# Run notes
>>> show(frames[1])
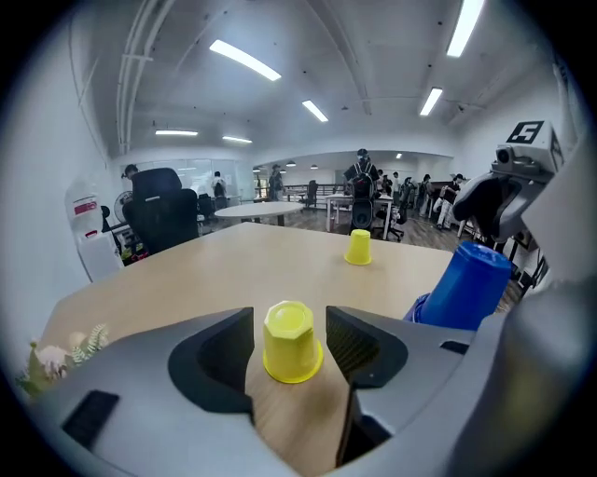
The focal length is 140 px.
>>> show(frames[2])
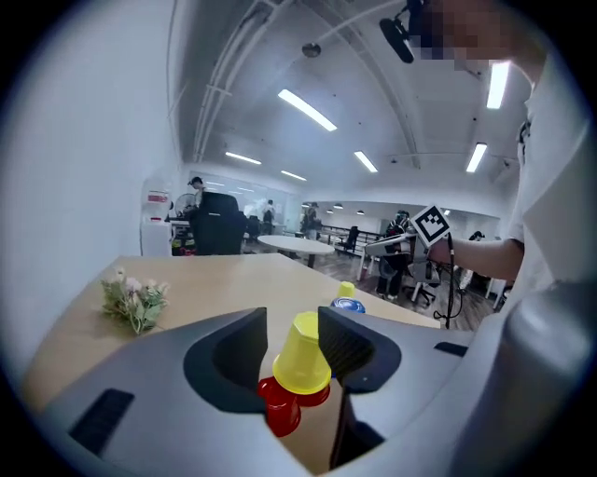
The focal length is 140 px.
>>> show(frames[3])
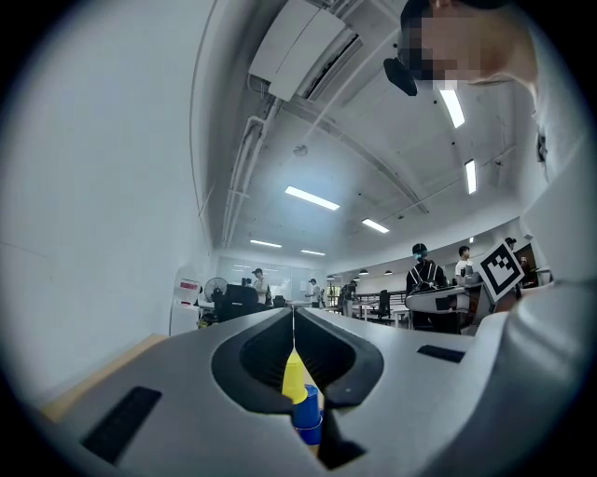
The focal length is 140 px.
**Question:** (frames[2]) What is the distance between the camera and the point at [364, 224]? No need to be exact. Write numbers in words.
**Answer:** Five hundred fifty-seven centimetres.

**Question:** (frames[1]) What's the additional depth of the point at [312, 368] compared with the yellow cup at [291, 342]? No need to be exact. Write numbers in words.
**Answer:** Two centimetres.

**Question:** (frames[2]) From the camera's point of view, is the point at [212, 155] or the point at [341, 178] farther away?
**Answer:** The point at [341, 178].

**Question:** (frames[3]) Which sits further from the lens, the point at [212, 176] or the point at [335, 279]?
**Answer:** The point at [335, 279].

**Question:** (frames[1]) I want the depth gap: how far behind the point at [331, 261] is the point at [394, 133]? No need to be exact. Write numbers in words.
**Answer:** Two hundred eighty-eight centimetres.

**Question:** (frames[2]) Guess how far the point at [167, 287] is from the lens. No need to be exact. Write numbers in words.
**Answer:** Thirty-one centimetres.

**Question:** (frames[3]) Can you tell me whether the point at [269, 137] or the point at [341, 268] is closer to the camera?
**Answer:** The point at [269, 137].

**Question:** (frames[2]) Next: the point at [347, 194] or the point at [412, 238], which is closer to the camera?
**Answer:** The point at [412, 238].

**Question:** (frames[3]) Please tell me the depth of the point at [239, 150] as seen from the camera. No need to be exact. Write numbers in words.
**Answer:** One hundred sixty centimetres.

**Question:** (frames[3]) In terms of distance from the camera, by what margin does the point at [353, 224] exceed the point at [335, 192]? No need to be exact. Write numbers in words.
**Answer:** One hundred forty-eight centimetres.

